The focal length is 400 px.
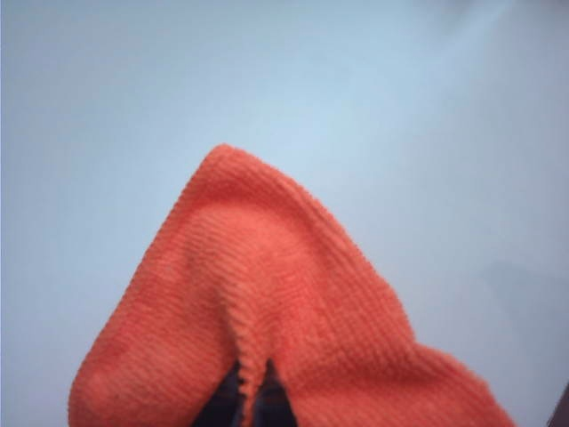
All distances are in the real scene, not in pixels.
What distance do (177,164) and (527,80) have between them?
14.47 inches

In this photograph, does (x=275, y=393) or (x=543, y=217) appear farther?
(x=543, y=217)

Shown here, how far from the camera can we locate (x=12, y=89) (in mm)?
307

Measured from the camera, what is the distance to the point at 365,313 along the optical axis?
116mm

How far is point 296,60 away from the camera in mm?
379

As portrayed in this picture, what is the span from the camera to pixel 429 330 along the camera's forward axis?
0.26 meters

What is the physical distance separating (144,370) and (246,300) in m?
0.03

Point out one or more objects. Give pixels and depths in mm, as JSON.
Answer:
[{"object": "cloth", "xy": [268, 311], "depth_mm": 115}]

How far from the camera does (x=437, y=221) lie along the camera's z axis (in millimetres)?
308

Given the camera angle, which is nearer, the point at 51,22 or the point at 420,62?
the point at 51,22

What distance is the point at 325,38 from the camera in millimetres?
403

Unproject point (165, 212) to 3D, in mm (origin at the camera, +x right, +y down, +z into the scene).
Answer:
(-86, -2, 274)

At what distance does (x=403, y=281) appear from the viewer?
0.906ft

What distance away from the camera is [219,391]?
3.28 inches

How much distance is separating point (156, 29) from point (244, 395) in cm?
36.8

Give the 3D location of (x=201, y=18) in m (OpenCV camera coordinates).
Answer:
(-0.087, -0.188, 0.388)

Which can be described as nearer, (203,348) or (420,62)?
(203,348)

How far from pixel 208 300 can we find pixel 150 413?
0.03m
